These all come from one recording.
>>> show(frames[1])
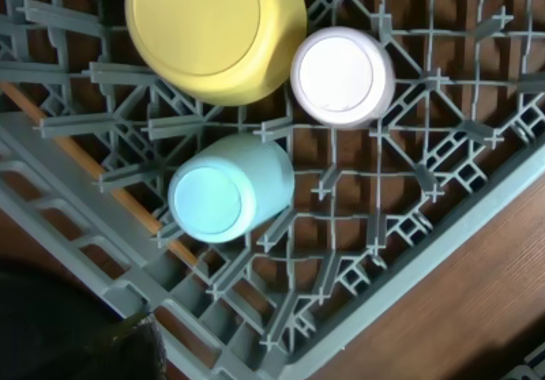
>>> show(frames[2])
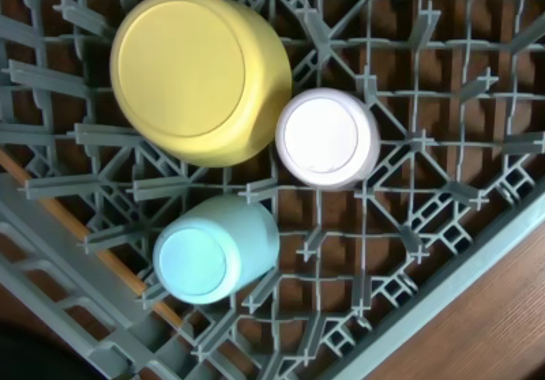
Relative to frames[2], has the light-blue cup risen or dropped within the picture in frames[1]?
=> risen
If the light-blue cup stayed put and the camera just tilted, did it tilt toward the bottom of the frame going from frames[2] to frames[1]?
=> yes
